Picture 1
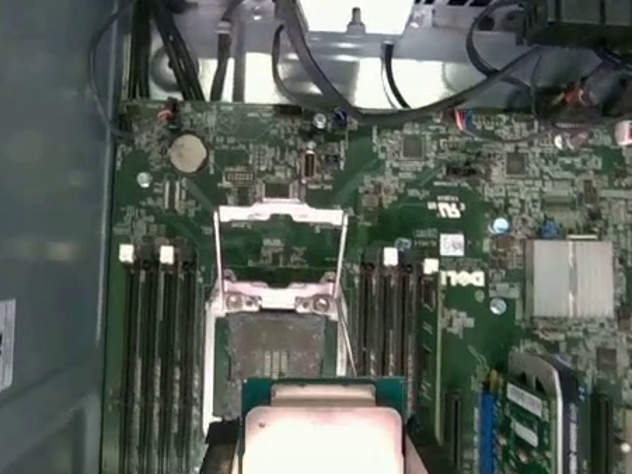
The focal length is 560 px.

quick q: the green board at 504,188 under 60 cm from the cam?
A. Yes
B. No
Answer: A. Yes
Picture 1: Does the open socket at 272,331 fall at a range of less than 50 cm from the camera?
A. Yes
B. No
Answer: A. Yes
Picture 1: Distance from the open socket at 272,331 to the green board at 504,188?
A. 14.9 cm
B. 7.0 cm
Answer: A. 14.9 cm
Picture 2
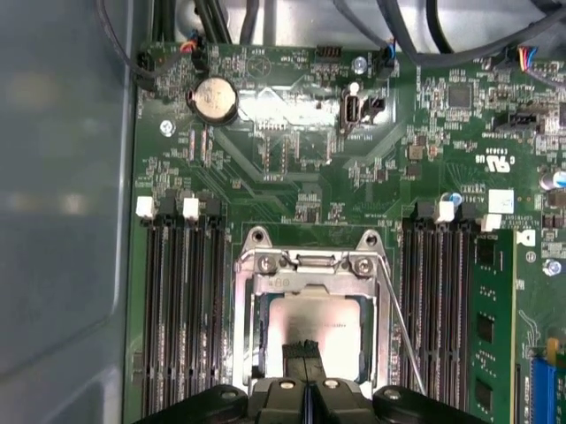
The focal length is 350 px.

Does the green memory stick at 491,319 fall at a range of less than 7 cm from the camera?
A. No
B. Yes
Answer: A. No
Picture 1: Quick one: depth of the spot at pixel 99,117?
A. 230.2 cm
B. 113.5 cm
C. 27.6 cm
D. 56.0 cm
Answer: C. 27.6 cm
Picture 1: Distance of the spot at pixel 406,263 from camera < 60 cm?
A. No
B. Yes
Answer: B. Yes
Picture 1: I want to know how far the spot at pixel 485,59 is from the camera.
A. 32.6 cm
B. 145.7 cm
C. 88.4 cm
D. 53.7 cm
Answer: A. 32.6 cm
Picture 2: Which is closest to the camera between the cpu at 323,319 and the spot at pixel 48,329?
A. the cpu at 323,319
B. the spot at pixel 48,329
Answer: B. the spot at pixel 48,329
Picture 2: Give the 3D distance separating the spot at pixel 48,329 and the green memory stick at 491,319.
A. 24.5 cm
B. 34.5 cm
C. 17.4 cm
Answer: C. 17.4 cm
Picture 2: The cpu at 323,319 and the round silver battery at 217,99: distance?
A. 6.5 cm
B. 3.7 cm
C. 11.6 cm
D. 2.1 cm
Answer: C. 11.6 cm
